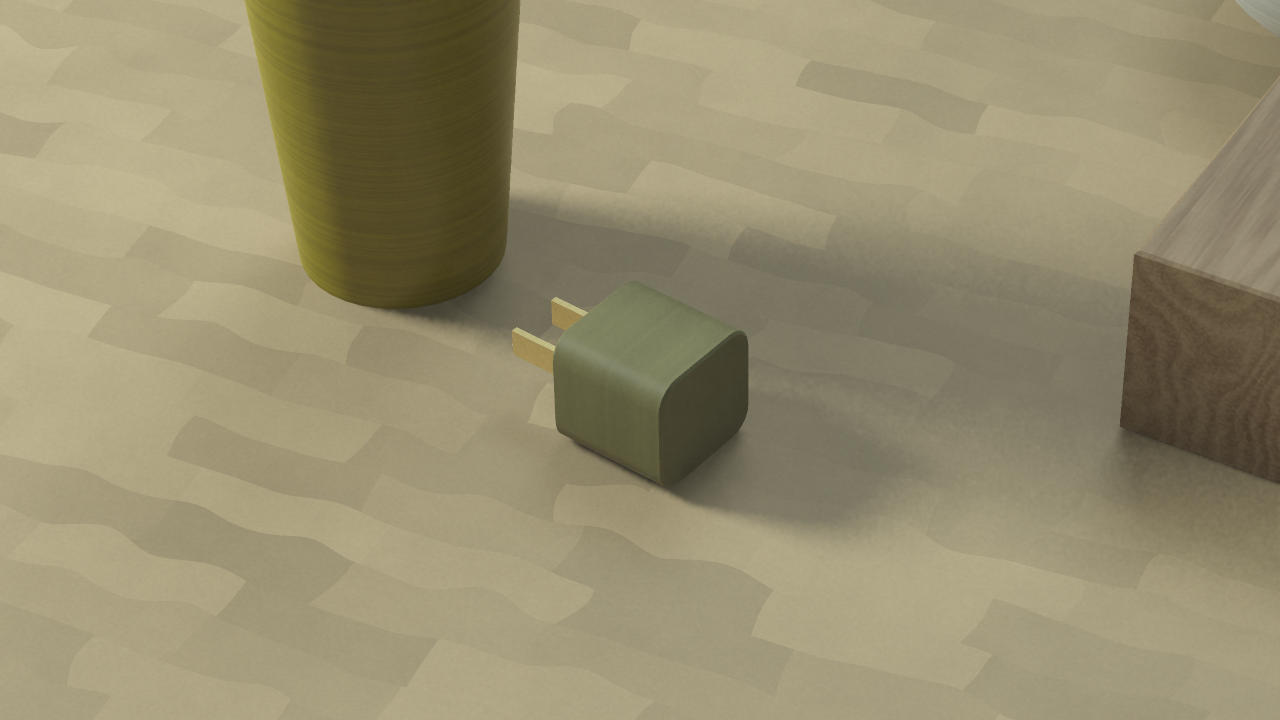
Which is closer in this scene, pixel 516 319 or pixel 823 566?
pixel 823 566

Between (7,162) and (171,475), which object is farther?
(7,162)

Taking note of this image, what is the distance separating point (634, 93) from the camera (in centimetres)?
83.6

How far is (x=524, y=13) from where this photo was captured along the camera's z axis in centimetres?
86.3

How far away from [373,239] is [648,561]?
101mm

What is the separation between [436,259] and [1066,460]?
0.142m

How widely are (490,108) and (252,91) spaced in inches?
4.26

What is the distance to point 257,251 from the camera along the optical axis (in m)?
0.792

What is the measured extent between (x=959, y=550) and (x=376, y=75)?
0.152m

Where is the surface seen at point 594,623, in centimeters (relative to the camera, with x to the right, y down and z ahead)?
(-0.9, 5.1, 69.7)

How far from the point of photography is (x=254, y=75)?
845 mm

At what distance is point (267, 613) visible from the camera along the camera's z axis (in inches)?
27.61

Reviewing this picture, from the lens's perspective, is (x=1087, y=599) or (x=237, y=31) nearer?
(x=1087, y=599)

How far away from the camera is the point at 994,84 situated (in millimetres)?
836

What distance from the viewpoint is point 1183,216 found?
0.718m

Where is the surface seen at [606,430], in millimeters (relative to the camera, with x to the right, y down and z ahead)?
(-7, 14, 725)

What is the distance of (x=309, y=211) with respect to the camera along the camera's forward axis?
76.5cm
